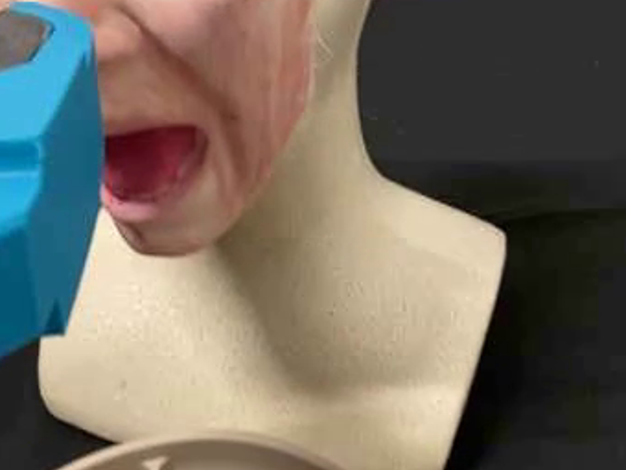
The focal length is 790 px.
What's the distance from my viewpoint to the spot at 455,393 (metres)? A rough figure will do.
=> Approximately 0.33 metres
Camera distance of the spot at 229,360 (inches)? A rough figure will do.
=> Approximately 14 inches
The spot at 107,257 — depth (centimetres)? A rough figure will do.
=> Approximately 39 centimetres
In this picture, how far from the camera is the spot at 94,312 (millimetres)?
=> Approximately 384 millimetres
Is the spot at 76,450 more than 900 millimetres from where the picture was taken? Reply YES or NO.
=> NO
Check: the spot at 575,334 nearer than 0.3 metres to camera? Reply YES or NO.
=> NO
